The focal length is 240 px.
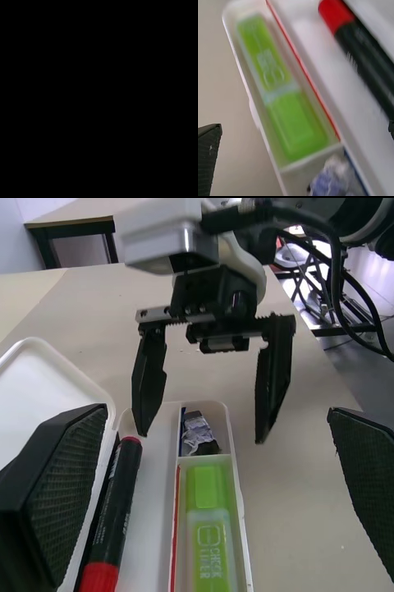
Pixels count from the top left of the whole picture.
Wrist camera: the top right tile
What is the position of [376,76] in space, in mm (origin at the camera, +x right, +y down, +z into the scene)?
(48, -12, 143)

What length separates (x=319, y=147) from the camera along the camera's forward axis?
5.33 inches

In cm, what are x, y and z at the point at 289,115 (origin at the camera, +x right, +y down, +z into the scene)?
(-0.4, 1.1, 14.3)

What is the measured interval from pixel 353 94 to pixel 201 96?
112mm

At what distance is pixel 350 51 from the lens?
6.19 inches

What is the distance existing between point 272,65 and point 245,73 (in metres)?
0.020

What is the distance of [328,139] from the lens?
13.8 centimetres

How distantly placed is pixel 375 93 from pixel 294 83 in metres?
0.050

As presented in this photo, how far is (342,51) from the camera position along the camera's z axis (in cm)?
16.6

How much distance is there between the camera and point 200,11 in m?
0.219

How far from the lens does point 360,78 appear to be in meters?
0.158

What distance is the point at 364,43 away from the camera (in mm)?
154

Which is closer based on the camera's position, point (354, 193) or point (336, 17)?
point (354, 193)

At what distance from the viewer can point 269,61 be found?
0.536 feet

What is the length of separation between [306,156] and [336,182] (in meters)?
0.022

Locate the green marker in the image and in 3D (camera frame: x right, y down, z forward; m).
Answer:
[278, 91], at (-0.011, -0.004, 0.152)

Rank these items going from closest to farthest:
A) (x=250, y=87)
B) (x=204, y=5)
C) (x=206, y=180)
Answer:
1. (x=206, y=180)
2. (x=250, y=87)
3. (x=204, y=5)
